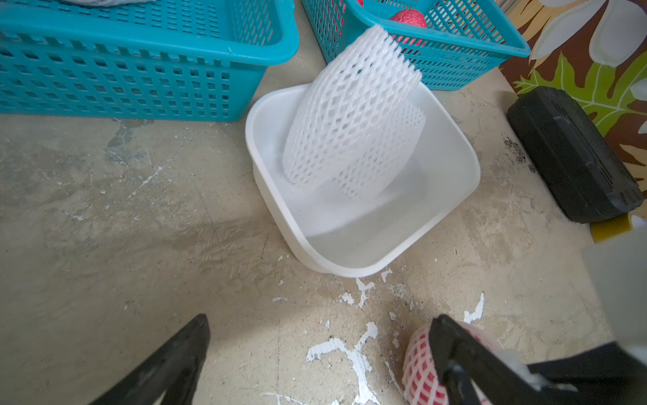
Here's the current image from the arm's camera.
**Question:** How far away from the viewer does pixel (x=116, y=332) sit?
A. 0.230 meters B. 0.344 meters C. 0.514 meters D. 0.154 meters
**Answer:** D. 0.154 meters

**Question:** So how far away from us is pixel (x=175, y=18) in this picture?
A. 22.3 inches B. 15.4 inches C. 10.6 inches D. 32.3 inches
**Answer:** C. 10.6 inches

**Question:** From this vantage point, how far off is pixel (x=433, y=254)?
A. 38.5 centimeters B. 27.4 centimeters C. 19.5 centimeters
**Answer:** B. 27.4 centimeters

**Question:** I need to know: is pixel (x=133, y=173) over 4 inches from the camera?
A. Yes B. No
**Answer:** A. Yes

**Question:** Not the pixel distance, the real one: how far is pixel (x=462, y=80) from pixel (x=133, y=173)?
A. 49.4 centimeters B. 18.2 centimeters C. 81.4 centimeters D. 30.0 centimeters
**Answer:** A. 49.4 centimeters

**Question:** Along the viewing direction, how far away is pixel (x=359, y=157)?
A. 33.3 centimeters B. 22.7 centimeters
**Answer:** B. 22.7 centimeters

